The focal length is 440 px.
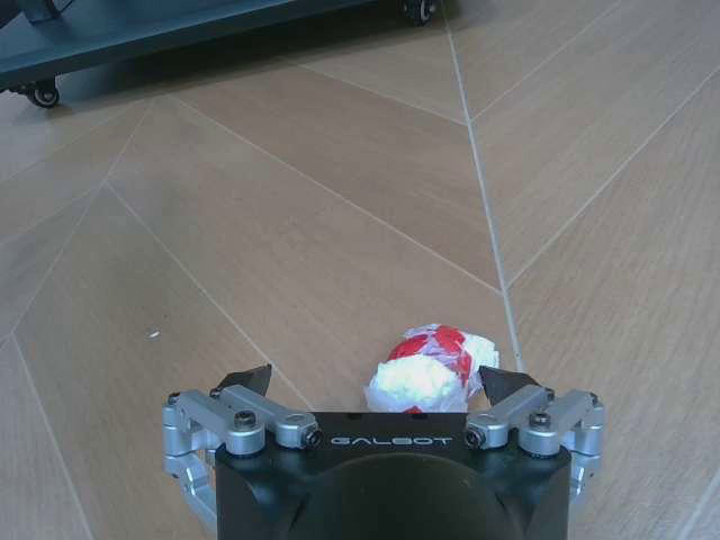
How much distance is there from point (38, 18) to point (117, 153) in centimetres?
30.3

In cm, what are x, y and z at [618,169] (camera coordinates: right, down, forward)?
(21.1, -8.4, 34.9)

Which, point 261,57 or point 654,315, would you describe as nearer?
point 654,315

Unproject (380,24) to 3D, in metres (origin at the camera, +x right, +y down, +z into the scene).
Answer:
(0.036, -0.344, 0.601)

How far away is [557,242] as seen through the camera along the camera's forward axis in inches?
12.52

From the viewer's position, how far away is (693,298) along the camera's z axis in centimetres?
27.1

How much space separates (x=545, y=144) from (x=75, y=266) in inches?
17.70

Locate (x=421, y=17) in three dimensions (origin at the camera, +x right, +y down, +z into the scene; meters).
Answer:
(0.087, -0.334, 0.568)

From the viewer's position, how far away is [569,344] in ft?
0.887

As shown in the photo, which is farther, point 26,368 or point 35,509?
point 26,368

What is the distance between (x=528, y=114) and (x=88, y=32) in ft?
1.882

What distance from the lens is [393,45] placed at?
1.826 feet

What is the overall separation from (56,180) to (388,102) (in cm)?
40.8

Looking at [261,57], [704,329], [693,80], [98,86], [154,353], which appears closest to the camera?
[704,329]

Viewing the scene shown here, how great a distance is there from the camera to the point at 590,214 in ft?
1.072

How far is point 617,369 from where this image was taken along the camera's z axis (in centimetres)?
25.6

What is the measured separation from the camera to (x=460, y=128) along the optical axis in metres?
0.423

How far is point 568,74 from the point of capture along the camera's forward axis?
0.441m

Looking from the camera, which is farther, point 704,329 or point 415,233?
point 415,233

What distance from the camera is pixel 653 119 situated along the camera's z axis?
0.375m

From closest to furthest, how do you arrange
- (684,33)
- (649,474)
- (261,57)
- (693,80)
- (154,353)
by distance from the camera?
1. (649,474)
2. (154,353)
3. (693,80)
4. (684,33)
5. (261,57)

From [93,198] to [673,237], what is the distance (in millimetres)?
545

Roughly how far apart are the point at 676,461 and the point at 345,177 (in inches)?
12.54
